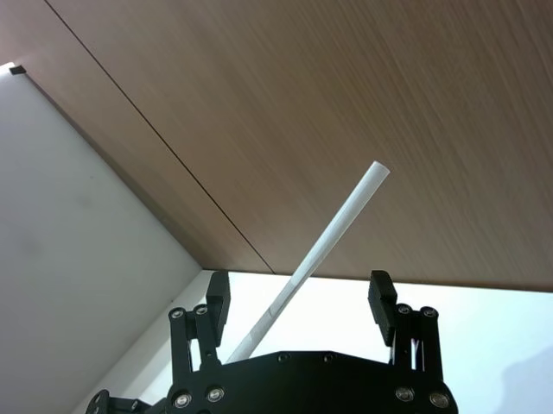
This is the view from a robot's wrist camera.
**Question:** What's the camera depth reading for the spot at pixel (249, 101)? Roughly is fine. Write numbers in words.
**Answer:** forty centimetres

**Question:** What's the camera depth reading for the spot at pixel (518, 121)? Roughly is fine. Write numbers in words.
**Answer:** twenty-four centimetres

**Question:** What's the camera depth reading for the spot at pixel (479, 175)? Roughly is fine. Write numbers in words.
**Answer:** twenty-nine centimetres

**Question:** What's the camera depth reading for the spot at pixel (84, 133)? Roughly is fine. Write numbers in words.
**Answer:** eighty centimetres

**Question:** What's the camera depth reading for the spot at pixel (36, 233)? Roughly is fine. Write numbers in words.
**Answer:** seventy-five centimetres

